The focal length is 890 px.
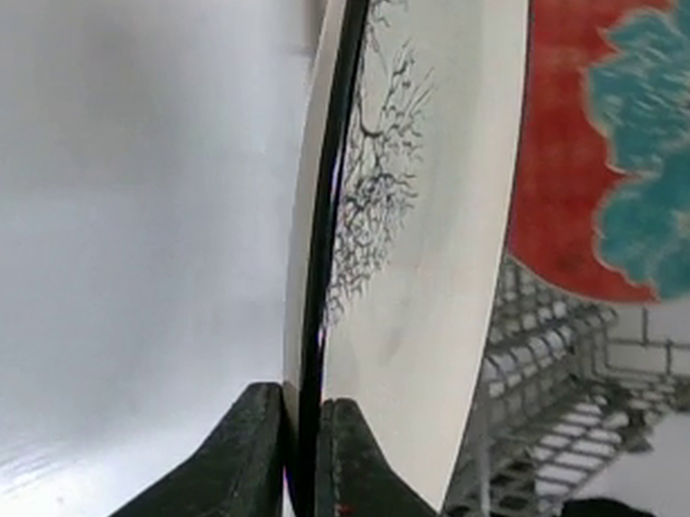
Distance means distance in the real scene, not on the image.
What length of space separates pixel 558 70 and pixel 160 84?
0.254 m

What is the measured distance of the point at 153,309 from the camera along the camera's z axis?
44.6cm

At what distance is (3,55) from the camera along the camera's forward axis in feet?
1.234

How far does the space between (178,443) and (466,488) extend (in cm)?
32.2

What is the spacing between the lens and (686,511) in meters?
0.913

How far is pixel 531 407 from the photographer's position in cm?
76.5

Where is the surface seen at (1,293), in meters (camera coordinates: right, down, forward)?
(-0.148, 0.015, 0.377)

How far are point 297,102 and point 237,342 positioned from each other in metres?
0.148

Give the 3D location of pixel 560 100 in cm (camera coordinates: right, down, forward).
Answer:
(13.5, -9.9, 56.2)

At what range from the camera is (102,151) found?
0.419 metres

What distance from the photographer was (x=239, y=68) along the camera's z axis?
19.39 inches

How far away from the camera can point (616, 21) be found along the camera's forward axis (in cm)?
53.5

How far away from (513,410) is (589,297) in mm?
214

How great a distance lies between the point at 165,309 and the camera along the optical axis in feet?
1.482

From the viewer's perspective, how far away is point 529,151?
57.5cm

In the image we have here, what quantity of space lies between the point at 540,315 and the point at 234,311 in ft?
1.026

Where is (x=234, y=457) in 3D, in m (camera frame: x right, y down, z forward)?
(-0.014, 0.024, 0.107)
